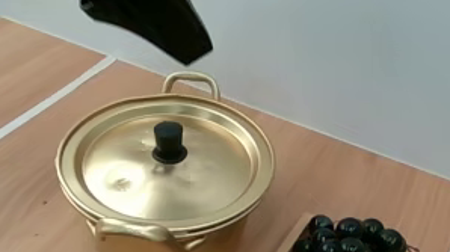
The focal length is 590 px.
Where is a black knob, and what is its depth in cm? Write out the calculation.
Location: (169, 151)
Edge pixels: (169, 121), (169, 163)
Size in pixels = 163 - 121 = 42 px
Actual size ≈ 3.3 cm
Distance = focal length × actual size / size in pixels = 590 × 3.3 / 42 = 46.4 cm
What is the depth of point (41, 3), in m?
0.717
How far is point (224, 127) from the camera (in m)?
0.511
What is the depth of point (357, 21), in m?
0.543
